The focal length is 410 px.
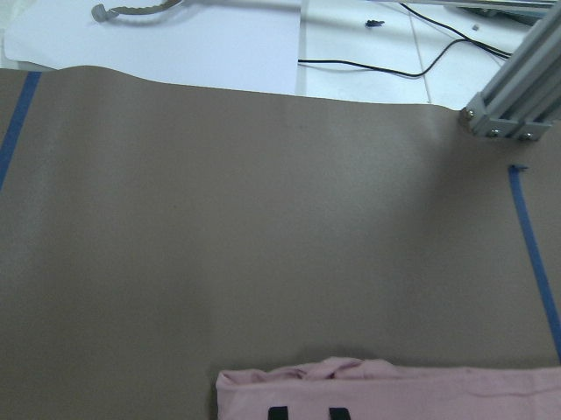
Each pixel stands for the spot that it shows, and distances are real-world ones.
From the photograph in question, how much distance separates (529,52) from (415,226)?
0.16 metres

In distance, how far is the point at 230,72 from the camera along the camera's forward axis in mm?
498

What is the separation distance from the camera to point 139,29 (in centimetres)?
50.6

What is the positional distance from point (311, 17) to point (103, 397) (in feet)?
1.75

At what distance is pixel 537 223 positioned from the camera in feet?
1.13

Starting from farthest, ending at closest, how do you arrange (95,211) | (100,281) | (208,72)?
(208,72) → (95,211) → (100,281)

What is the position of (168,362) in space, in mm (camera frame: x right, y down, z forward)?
(-68, 92, 248)

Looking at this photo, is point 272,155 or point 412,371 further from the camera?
point 272,155

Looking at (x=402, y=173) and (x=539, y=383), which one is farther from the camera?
(x=402, y=173)

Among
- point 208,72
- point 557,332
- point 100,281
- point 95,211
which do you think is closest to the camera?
point 100,281

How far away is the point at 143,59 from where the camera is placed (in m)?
0.48

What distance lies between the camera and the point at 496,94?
13.56 inches

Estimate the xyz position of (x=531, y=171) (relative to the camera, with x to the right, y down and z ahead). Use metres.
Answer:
(0.229, -0.037, 0.372)

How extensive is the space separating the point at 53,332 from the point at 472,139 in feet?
1.20

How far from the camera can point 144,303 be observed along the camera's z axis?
0.26m

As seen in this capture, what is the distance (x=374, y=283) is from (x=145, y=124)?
0.21 metres

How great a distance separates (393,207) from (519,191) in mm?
125

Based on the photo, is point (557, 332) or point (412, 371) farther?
point (557, 332)

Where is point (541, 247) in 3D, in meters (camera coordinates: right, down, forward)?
(0.215, 0.029, 0.335)

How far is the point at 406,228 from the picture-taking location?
320mm

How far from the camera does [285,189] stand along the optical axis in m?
0.32

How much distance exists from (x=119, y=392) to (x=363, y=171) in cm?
23.7

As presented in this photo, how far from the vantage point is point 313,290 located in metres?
0.28
